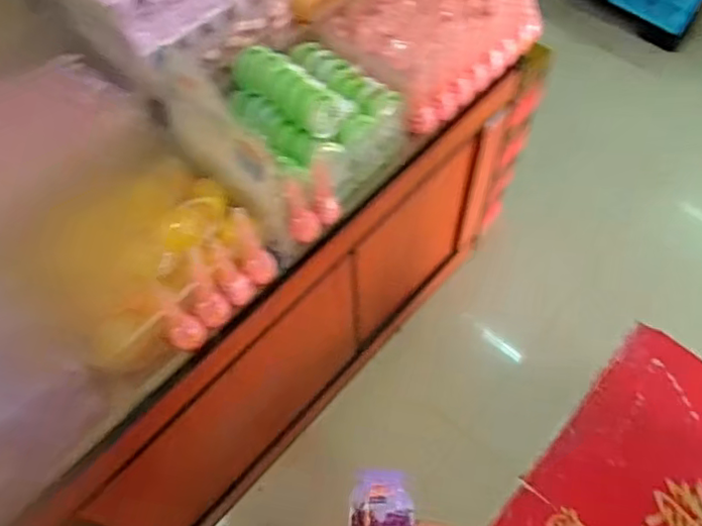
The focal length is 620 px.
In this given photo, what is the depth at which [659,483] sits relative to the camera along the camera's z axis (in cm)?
145.4

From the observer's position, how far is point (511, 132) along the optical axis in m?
1.366

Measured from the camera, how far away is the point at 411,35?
42.75 inches

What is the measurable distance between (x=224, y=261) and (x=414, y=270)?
74.0cm

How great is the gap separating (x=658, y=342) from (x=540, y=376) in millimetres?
330

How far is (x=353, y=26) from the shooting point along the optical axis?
1.088m

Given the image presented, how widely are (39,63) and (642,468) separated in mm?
1494

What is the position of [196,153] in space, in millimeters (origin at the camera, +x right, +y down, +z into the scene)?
(-224, -158, 897)

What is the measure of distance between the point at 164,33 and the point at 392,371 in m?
1.014

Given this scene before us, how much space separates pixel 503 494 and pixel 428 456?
19.9 cm

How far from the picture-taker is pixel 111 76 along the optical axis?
0.933 metres

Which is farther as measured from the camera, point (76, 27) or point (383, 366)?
point (383, 366)

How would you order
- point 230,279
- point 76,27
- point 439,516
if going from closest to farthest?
point 230,279 → point 76,27 → point 439,516

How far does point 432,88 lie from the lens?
3.169 ft

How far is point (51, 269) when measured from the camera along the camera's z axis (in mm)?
776

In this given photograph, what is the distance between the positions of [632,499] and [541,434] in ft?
0.788

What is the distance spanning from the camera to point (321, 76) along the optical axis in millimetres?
1007

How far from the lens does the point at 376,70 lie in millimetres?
1021

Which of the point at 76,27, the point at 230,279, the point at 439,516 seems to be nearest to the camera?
the point at 230,279

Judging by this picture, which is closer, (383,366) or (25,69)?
(25,69)

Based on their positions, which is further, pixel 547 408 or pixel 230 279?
pixel 547 408

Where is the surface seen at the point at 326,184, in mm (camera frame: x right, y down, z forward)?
(-35, -112, 875)

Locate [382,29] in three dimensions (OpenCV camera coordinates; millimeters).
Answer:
(57, -414, 1086)
